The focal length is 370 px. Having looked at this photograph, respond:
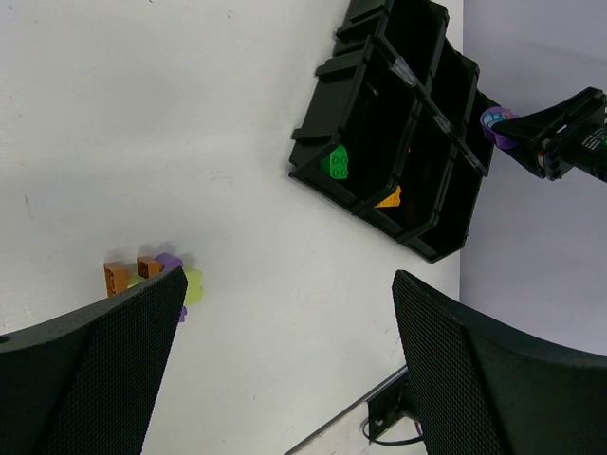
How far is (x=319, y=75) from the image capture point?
46.9 centimetres

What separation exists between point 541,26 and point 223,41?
57.4 centimetres

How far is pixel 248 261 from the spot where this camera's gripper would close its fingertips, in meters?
0.29

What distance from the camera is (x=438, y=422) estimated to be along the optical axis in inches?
3.84

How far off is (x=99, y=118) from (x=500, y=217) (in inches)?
28.83

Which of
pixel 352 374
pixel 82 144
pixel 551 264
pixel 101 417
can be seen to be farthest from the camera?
pixel 551 264

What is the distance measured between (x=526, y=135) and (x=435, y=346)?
0.48 meters

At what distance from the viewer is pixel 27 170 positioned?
0.29 m

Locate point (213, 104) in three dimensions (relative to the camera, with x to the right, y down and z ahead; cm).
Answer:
(-9.2, -13.0, 38.6)

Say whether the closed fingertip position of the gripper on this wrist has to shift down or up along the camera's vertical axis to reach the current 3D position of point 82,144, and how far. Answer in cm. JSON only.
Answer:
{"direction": "up", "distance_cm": 9.0}

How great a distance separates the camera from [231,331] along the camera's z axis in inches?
16.95

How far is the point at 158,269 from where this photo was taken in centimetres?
33.4

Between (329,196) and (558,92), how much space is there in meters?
0.48

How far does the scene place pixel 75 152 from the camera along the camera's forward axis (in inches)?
12.09

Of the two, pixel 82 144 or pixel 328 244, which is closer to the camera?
pixel 82 144

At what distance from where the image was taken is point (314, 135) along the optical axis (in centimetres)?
42.6

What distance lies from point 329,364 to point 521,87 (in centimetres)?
60.0

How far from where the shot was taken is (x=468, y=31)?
718 mm

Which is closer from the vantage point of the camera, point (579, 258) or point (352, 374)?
point (352, 374)

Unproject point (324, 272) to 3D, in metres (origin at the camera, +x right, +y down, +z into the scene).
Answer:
(0.032, 0.060, 0.525)

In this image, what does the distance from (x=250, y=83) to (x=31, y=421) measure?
398 millimetres

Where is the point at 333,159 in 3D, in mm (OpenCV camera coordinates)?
(40, -90, 478)

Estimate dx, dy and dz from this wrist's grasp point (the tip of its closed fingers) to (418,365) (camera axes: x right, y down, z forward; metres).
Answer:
(0.042, 0.024, -0.035)

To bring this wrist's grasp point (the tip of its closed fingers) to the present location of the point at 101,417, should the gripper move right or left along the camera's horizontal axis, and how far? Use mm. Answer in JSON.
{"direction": "left", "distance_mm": 43}

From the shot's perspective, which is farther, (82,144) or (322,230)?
(322,230)

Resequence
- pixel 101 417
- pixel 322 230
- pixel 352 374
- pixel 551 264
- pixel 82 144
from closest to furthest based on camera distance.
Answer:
pixel 101 417
pixel 82 144
pixel 322 230
pixel 352 374
pixel 551 264

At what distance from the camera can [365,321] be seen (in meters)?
0.60
